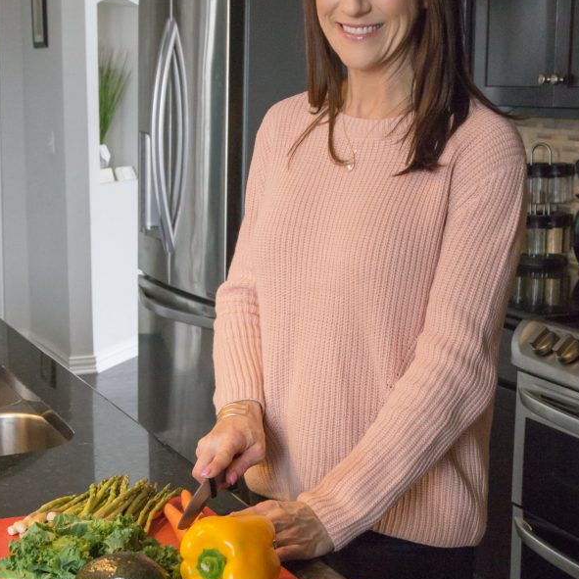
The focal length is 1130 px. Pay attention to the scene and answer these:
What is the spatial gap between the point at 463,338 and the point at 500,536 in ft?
5.51

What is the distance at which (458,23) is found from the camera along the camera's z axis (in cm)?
162

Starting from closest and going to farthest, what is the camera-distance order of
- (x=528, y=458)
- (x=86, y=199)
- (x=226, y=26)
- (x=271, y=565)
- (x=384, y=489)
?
(x=271, y=565), (x=384, y=489), (x=528, y=458), (x=226, y=26), (x=86, y=199)

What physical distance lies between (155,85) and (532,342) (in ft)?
6.41

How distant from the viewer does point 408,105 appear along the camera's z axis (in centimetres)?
169

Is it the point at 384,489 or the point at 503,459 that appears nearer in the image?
the point at 384,489

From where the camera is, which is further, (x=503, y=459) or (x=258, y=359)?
(x=503, y=459)

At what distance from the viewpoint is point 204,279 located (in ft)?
13.2

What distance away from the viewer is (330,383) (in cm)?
164

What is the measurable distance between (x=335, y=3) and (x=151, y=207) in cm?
272

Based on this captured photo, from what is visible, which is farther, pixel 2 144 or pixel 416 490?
pixel 2 144

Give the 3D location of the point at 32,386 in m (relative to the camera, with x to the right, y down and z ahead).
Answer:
(-0.51, 0.19, 2.25)

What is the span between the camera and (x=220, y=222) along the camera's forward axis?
3.92m

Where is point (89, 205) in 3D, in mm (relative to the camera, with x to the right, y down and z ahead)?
(-1082, -456, 6100)

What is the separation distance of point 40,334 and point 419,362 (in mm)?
5305

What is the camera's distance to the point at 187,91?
157 inches

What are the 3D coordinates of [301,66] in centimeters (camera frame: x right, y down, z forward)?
(4, -77, 390)

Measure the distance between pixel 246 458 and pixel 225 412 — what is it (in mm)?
102

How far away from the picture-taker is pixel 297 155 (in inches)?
69.1

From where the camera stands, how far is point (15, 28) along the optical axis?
6445 millimetres

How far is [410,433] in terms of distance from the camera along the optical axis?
1520 millimetres

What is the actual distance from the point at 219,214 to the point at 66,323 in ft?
8.22

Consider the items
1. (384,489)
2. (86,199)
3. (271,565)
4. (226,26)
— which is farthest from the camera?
(86,199)
